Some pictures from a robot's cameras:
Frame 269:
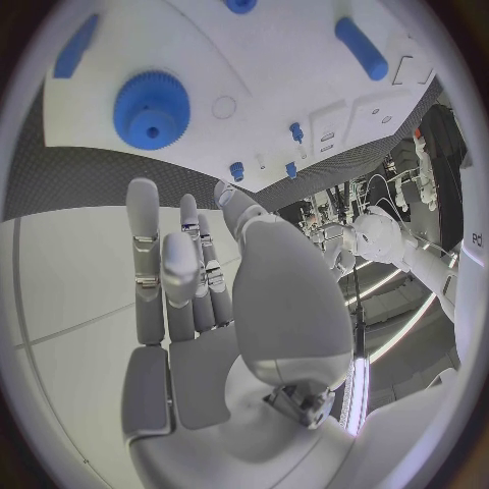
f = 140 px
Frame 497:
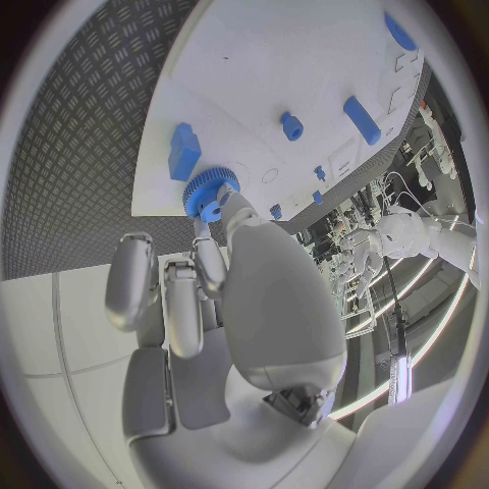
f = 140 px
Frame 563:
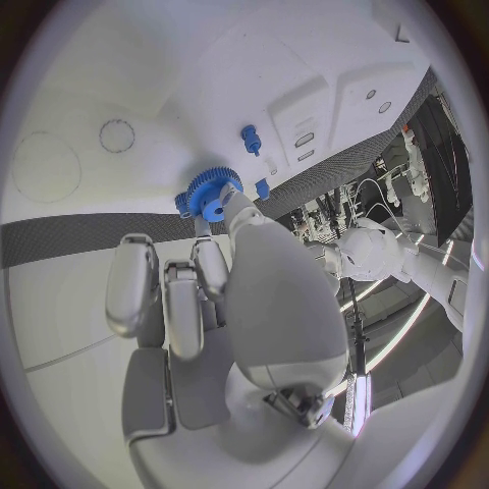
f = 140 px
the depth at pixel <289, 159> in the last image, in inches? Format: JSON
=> {"estimate_in": 6.3}
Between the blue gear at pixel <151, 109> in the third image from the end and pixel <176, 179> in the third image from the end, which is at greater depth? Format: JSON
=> {"estimate": "pixel <176, 179> in the third image from the end"}
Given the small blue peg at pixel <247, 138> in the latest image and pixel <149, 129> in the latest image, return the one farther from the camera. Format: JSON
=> {"estimate": "small blue peg at pixel <247, 138> in the latest image"}
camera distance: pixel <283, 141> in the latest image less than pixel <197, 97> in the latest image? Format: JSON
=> {"estimate": false}
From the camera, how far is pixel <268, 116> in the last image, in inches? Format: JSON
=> {"estimate_in": 3.7}
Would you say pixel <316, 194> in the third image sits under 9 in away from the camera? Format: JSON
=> {"estimate": false}
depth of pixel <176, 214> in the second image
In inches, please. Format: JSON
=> {"estimate_in": 6.1}
